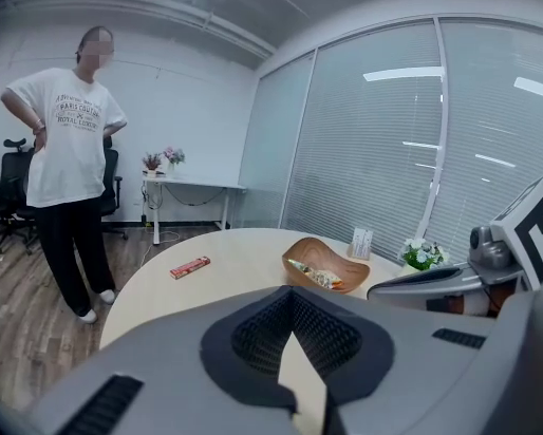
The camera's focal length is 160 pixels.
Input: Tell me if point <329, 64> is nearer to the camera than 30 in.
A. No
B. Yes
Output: A.
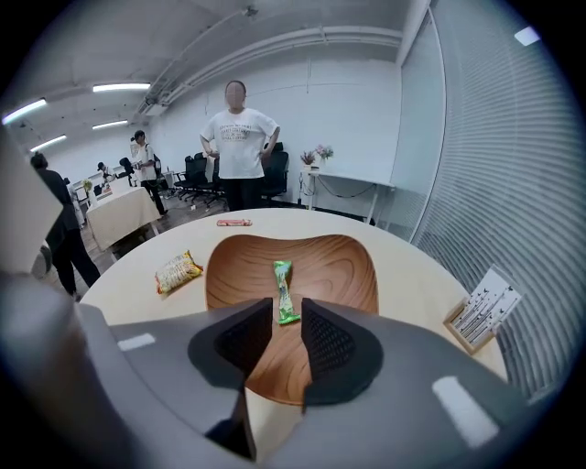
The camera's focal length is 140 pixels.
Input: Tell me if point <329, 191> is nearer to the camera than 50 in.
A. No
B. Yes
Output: A.
